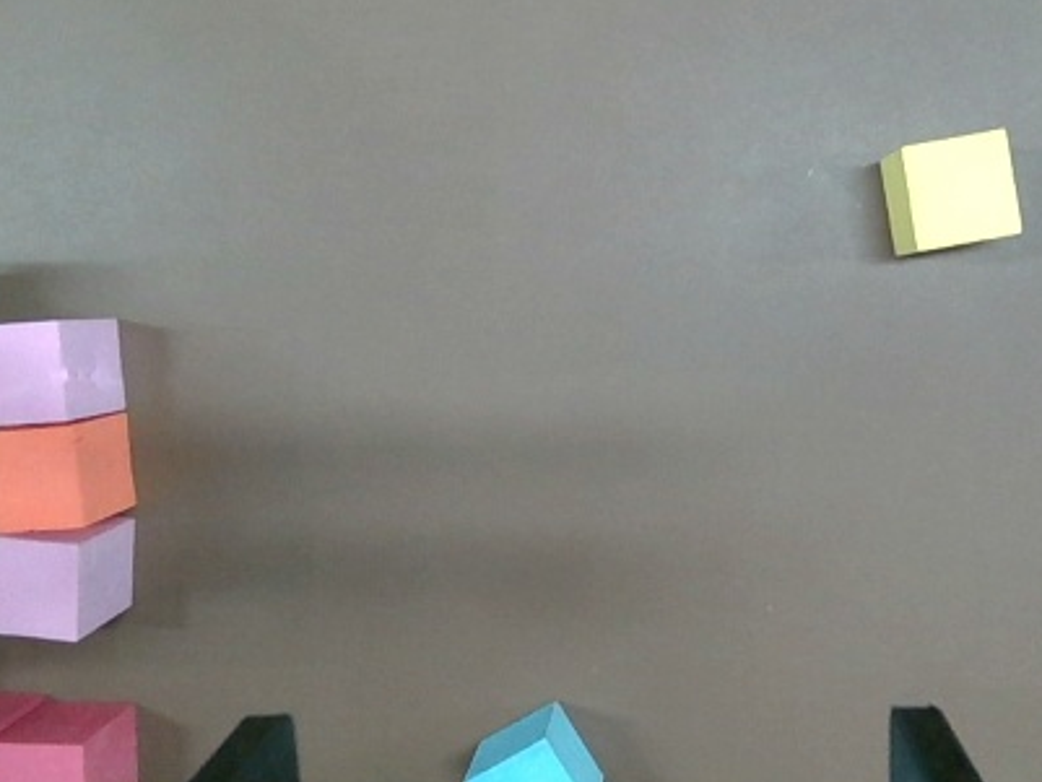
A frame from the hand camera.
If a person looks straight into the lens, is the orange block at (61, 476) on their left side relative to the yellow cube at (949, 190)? No.
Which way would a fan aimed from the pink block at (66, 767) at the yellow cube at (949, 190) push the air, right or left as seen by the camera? Right.
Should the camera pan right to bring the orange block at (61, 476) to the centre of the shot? No.
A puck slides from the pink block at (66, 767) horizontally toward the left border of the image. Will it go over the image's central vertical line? No.
